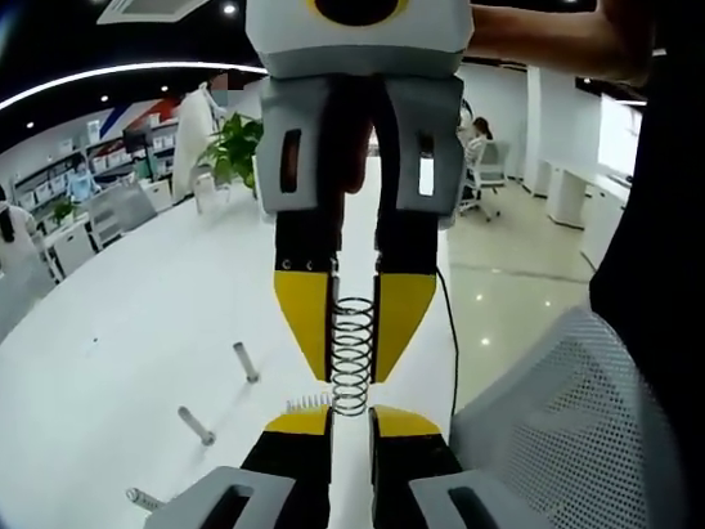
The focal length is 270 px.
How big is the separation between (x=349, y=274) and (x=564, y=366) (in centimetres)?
37.4

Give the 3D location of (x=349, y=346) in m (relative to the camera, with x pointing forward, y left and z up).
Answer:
(0.102, 0.001, -0.032)

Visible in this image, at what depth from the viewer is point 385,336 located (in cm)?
9.7

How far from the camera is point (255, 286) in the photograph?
458mm

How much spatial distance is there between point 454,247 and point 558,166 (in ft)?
7.298

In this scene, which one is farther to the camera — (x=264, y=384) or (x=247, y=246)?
(x=247, y=246)

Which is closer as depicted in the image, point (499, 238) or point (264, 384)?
point (264, 384)

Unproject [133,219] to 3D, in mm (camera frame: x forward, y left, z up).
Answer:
(1821, 1945, 439)

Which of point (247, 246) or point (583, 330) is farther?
point (247, 246)

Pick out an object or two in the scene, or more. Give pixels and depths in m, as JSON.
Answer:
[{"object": "spring", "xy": [353, 354], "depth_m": 0.103}]

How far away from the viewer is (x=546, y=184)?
354.8 cm

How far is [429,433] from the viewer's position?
0.075 m

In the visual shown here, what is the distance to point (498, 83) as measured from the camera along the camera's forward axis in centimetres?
366.3

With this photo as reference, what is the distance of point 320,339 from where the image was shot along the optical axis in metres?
0.098

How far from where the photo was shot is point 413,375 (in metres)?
0.283

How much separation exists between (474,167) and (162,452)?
3033 millimetres

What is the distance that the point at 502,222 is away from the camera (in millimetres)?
2869

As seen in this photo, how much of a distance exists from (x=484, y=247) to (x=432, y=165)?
2517 mm
